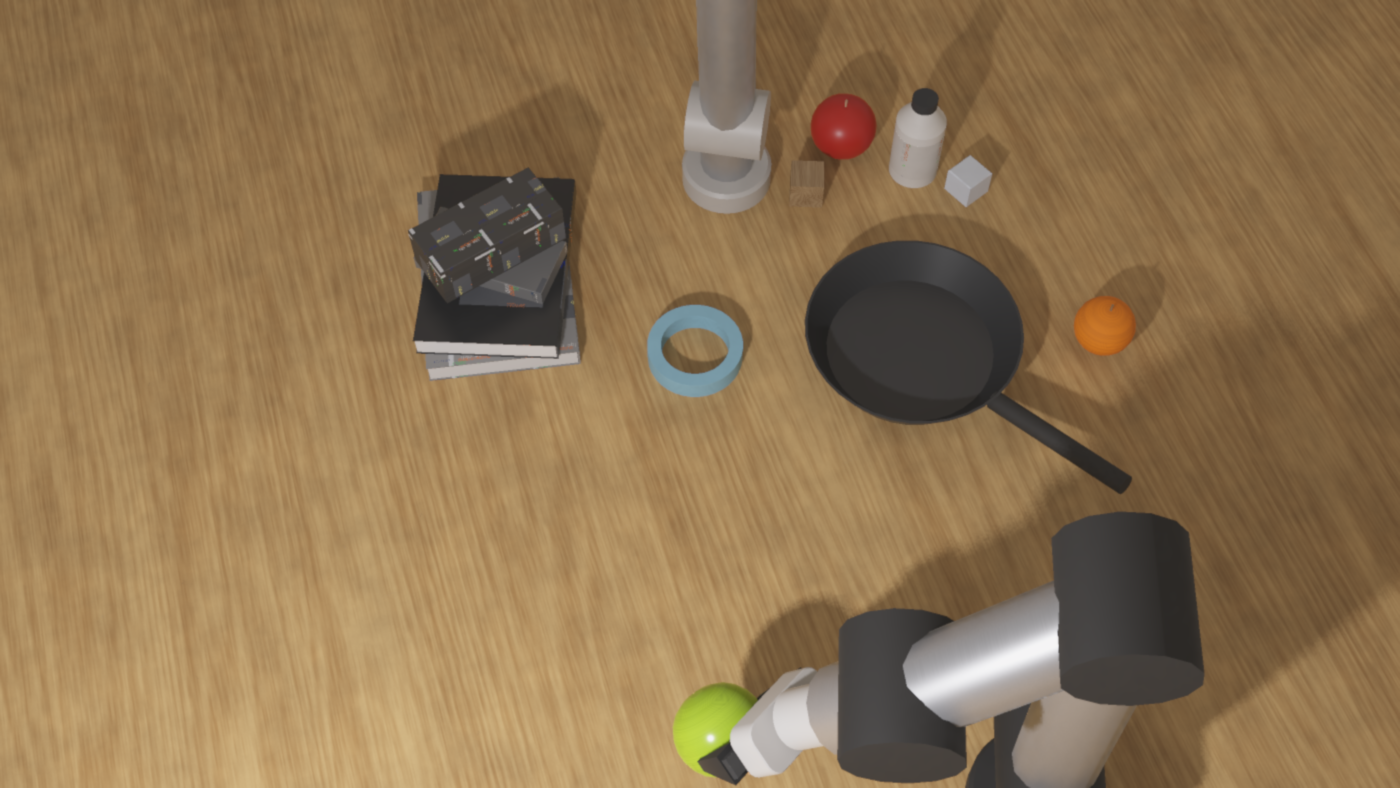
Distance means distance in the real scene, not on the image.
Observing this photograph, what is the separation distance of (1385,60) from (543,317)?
111.6 cm

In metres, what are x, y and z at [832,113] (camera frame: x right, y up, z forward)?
(0.155, 0.329, 1.881)

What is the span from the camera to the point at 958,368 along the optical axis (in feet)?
5.832

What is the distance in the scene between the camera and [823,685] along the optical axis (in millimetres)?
1270

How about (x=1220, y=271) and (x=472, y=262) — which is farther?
(x=1220, y=271)

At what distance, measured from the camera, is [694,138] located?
180.3 centimetres

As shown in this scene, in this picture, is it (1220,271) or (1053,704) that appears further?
(1220,271)

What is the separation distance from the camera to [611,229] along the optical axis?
1881 millimetres

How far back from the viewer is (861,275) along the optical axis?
182.2cm

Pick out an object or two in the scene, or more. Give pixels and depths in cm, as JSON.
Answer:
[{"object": "cube", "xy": [806, 183], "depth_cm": 186.7}]

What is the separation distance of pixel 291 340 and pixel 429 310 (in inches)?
6.70

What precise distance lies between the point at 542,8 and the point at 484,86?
0.147m

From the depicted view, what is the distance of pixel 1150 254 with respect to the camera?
6.109ft

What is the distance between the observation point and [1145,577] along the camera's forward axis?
1097 millimetres

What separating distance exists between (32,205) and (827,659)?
1.081 m

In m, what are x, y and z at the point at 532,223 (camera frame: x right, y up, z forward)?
(-0.180, 0.183, 1.725)

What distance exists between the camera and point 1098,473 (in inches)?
64.59

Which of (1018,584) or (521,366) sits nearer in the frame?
(1018,584)
